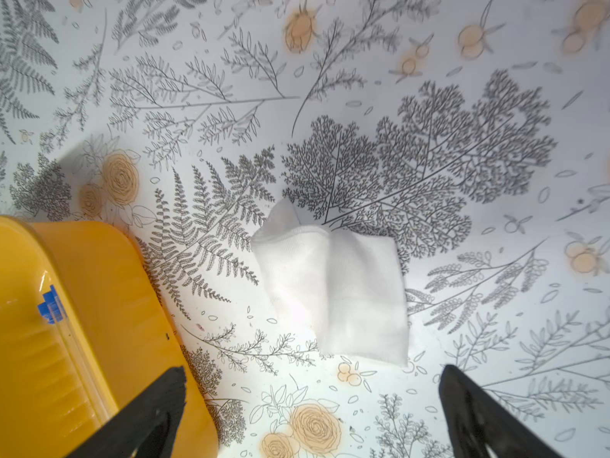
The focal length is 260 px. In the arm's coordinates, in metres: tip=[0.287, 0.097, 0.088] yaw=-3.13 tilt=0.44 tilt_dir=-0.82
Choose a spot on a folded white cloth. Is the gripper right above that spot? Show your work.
Folded white cloth: at (331, 292)
Where the gripper would land: (345, 300)
Error right in the image ≈ -0.009 m
Error up in the image ≈ 0.004 m
Image right, in the arm's axes = (cos(yaw), sin(yaw)) = (cos(-3.13), sin(-3.13)) = (-1.000, -0.012)
Image up, in the arm's axes = (-sin(yaw), cos(yaw)) = (0.012, -1.000)
Move = error right × image right + error up × image up = -0.009 × (-1.000, -0.012) + 0.004 × (0.012, -1.000) = (0.009, -0.004) m
New position = tip + move = (0.287, 0.097) + (0.009, -0.004) = (0.296, 0.093) m
Distance to move = √(0.009² + (-0.004)²) = 0.010 m
Lined up (within 0.02 m)? 0.010 < 0.02, so yes
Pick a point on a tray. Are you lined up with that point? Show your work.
Tray: at (104, 280)
Where the gripper would land: (345, 300)
Error right in the image ≈ -0.154 m
Error up in the image ≈ 0.009 m
Image right, in the arm's axes = (cos(yaw), sin(yaw)) = (cos(-3.13), sin(-3.13)) = (-1.000, -0.012)
Image up, in the arm's axes = (-sin(yaw), cos(yaw)) = (0.012, -1.000)
Move = error right × image right + error up × image up = -0.154 × (-1.000, -0.012) + 0.009 × (0.012, -1.000) = (0.154, -0.007) m
New position = tip + move = (0.287, 0.097) + (0.154, -0.007) = (0.441, 0.090) m
Distance to move = √(0.154² + (-0.007)²) = 0.154 m
Lined up (within 0.02 m)? 0.154 ≥ 0.02, so no
